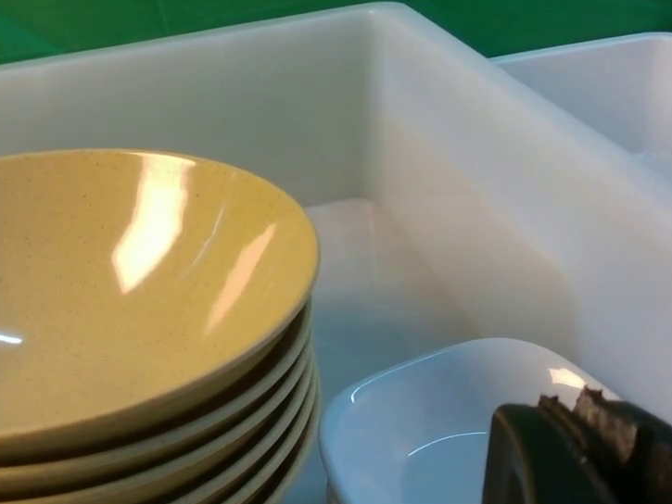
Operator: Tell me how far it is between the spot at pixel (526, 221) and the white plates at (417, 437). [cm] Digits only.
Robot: 13.3
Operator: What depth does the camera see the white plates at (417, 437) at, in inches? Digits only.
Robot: 14.7
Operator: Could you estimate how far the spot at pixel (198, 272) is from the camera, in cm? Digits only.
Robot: 38.5
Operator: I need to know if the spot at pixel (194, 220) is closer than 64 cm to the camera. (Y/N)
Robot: Y
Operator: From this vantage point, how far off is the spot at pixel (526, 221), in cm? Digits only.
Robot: 44.1
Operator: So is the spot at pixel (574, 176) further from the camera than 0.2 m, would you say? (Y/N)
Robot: Y
